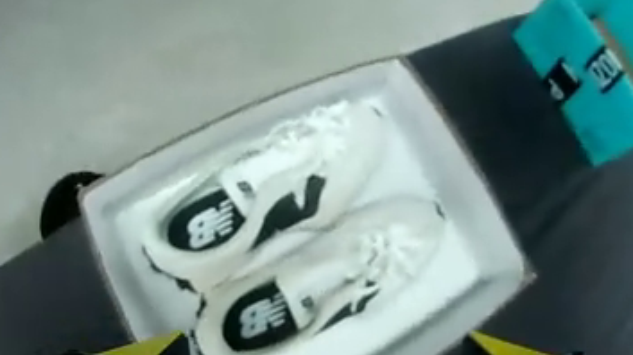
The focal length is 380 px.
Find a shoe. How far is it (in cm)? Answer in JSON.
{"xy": [361, 262], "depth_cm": 35.1}
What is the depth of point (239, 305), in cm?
34.1
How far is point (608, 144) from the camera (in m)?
0.506
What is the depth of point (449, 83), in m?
0.533
